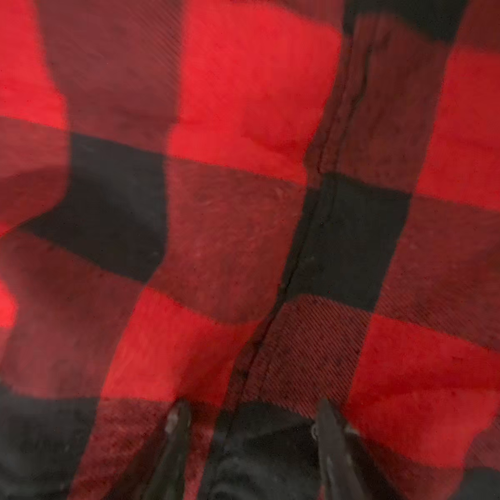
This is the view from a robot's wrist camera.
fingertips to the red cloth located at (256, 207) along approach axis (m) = 0.023
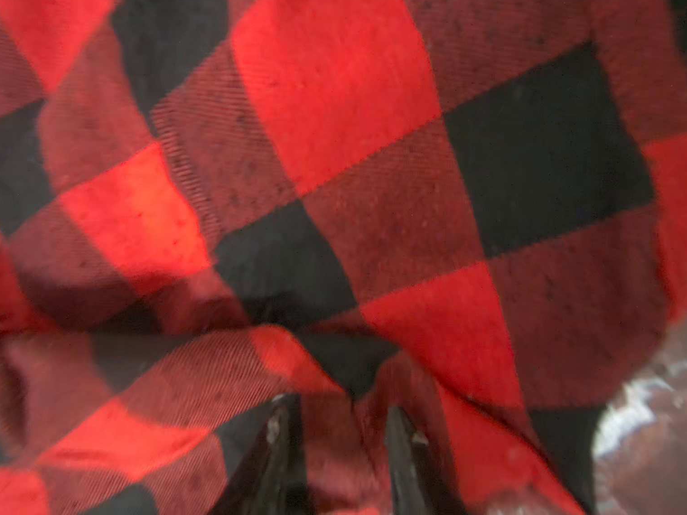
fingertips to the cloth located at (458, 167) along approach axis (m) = 0.024
